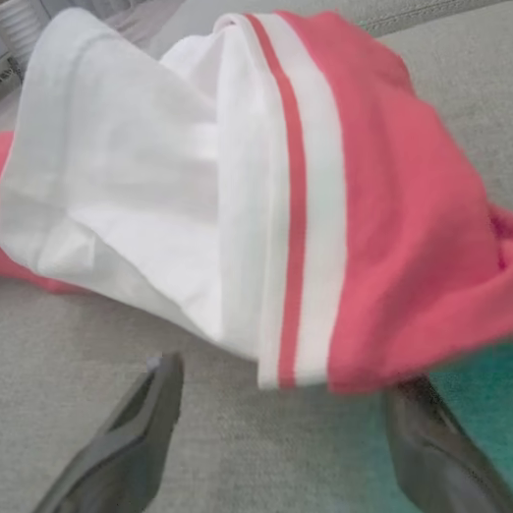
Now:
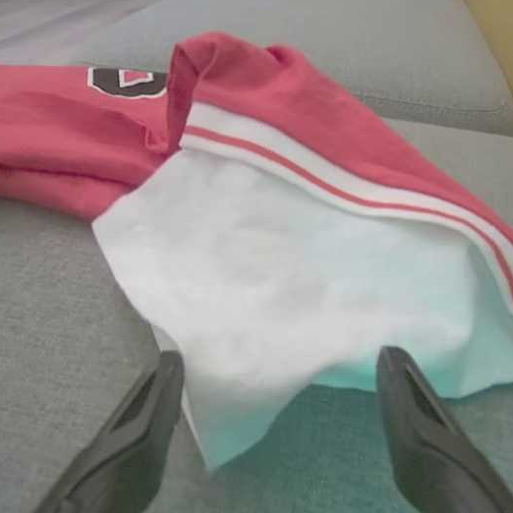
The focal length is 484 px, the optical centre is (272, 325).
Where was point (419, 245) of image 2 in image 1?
moved
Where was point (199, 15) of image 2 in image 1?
[217, 7]
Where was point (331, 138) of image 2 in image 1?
moved
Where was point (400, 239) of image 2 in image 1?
moved
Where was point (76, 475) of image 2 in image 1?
on the gripper
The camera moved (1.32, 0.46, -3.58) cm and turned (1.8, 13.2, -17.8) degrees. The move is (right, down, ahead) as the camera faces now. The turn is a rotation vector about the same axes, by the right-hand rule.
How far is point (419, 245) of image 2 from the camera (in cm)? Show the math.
Match in image 1: it moved, so can't triangulate
Estimated depth ≈ 15.6 cm
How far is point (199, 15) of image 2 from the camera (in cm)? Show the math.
Match in image 1: (217, 7)
Lens distortion: small
Corrected for the turn = (217, 7) rotated by (-1.8, -13.2, 17.8) degrees = (205, 0)
Disparity in y = 0 − 15 = -15 px
Pixels from centre = 0 − 325 = -325 px
Depth = (focal length × move down − pixels from centre × move ahead) / disparity = (484 × 0.46 − (-325) × (-3.58)) / (-15) = (222.64 − 1163.5) / (-15) = -940.86 / (-15) = 62.7 cm
